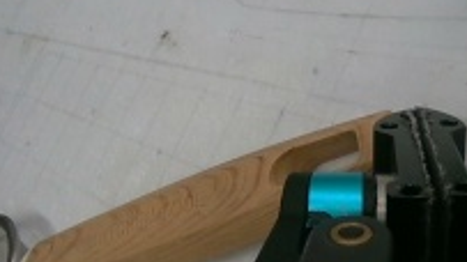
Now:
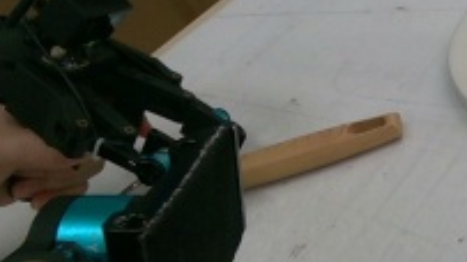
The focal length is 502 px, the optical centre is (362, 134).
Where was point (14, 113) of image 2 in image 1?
out of view
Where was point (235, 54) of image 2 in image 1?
out of view
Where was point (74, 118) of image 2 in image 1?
out of view
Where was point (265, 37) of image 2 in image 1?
out of view
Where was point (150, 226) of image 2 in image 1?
on the gripper
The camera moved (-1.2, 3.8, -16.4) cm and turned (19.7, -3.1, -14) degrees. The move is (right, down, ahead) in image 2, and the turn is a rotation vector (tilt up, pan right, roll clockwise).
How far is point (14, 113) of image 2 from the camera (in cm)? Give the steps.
In image 1: out of view, so can't triangulate
Depth ≈ 25.9 cm
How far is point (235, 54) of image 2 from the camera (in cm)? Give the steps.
In image 1: out of view, so can't triangulate
Depth ≈ 49.5 cm
